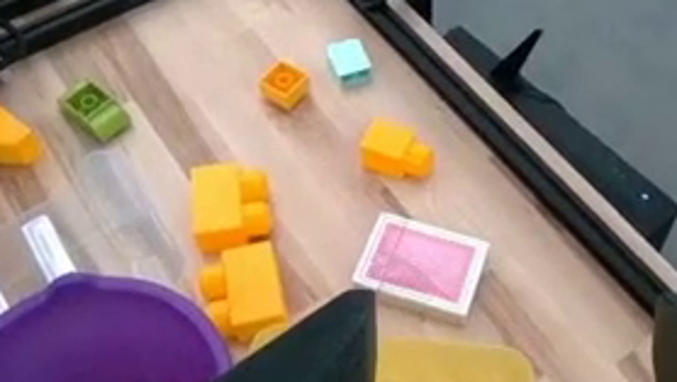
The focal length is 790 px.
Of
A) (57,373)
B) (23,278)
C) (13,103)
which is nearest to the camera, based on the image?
(57,373)

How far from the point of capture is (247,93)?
746mm

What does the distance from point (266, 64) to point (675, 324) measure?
0.692m

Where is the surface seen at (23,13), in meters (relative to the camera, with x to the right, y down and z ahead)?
(-0.301, -0.172, 0.813)

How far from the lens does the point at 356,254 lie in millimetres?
642

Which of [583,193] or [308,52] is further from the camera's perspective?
[308,52]

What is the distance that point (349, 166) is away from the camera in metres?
0.691

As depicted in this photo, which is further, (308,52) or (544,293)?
(308,52)

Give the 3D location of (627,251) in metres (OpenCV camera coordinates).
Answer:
(0.230, 0.049, 0.607)

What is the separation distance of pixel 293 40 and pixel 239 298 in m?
0.292

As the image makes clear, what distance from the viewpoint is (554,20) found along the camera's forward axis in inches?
77.86

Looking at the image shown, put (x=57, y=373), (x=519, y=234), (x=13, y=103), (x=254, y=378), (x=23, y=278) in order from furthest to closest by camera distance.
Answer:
1. (x=13, y=103)
2. (x=519, y=234)
3. (x=23, y=278)
4. (x=57, y=373)
5. (x=254, y=378)

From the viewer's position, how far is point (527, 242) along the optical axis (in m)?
0.634

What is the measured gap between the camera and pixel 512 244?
2.079 feet

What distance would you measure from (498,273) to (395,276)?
8.3 centimetres

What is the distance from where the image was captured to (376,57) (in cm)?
75.9

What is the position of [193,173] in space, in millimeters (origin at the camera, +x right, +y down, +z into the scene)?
(-113, -14, 660)

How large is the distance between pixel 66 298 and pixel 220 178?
0.190 m

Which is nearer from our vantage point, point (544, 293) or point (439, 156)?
point (544, 293)

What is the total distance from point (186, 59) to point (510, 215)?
34.3 centimetres

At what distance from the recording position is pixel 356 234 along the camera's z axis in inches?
25.69

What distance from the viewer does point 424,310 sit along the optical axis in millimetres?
602

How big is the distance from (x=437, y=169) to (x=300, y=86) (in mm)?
144
